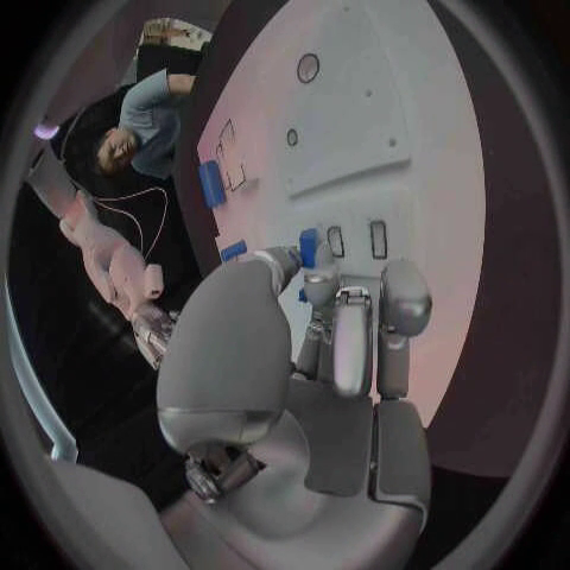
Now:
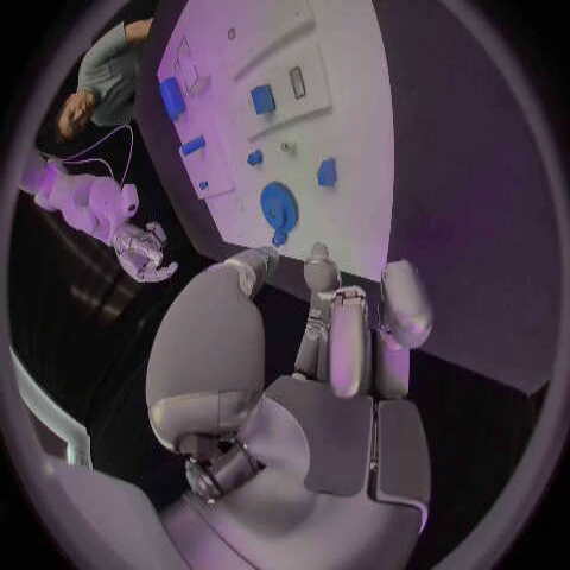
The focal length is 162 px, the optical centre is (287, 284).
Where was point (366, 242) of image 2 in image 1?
[415, 397]
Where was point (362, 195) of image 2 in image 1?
[423, 362]
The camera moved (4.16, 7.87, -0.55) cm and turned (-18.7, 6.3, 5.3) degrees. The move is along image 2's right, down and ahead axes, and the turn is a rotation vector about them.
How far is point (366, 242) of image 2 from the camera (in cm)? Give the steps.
Match in image 1: (415, 397)
Lens distortion: too large to triangulate
Estimated depth ≈ 17.4 cm
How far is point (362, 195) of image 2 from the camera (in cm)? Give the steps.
Match in image 1: (423, 362)
Lens distortion: too large to triangulate
Estimated depth ≈ 14.4 cm
